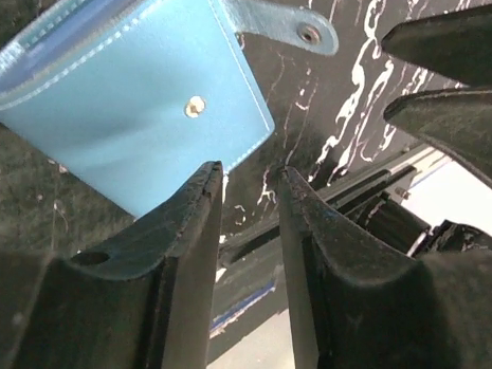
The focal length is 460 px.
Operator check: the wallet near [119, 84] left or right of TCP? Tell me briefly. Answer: Going by the photo, left.
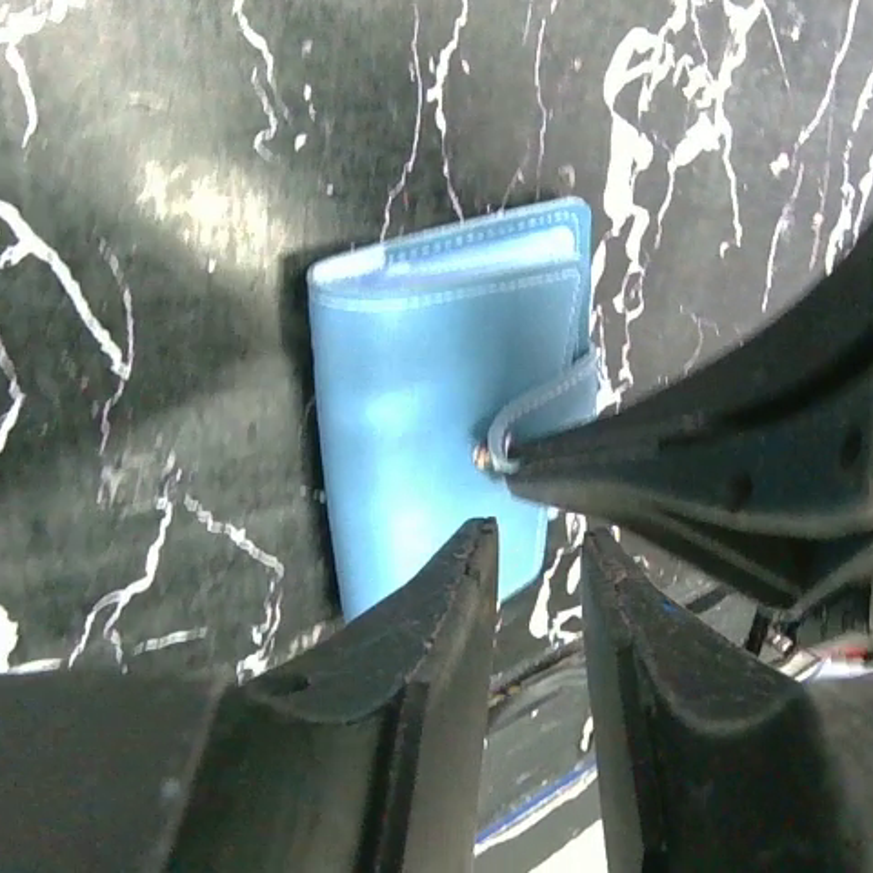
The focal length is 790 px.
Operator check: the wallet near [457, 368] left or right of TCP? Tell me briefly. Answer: Going by the photo, left.
